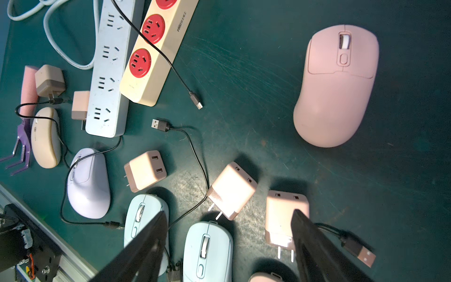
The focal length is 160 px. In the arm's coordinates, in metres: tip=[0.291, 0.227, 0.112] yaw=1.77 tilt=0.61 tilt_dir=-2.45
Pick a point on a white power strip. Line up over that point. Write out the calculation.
White power strip: pixel (108, 105)
Spot straight below the gripper: (253, 189)
Error right in the image: about -0.208 m
Error up in the image: about 0.096 m
Image right, in the arm's axes = (cos(yaw), sin(yaw)) = (cos(1.77), sin(1.77)) = (-0.198, 0.980)
Image up, in the arm's axes = (-sin(yaw), cos(yaw)) = (-0.980, -0.198)
Move = error right * image right + error up * image up = -0.208 * (-0.198, 0.980) + 0.096 * (-0.980, -0.198) = (-0.053, -0.223) m
Target = tip + move = (0.291, 0.227) + (-0.053, -0.223) = (0.238, 0.004) m
Length of the move = sqrt((-0.053)^2 + (-0.223)^2) = 0.229 m
Lined up already (within 0.02 m)? 0.229 >= 0.02, so no
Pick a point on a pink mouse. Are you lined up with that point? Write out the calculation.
Pink mouse: pixel (342, 57)
Spot straight below the gripper: (253, 189)
Error right in the image: about 0.081 m
Error up in the image: about 0.116 m
Image right, in the arm's axes = (cos(yaw), sin(yaw)) = (cos(1.77), sin(1.77)) = (-0.198, 0.980)
Image up, in the arm's axes = (-sin(yaw), cos(yaw)) = (-0.980, -0.198)
Move = error right * image right + error up * image up = 0.081 * (-0.198, 0.980) + 0.116 * (-0.980, -0.198) = (-0.130, 0.056) m
Target = tip + move = (0.291, 0.227) + (-0.130, 0.056) = (0.161, 0.283) m
Length of the move = sqrt((-0.130)^2 + 0.056^2) = 0.142 m
Lined up (within 0.02 m)? 0.142 >= 0.02, so no
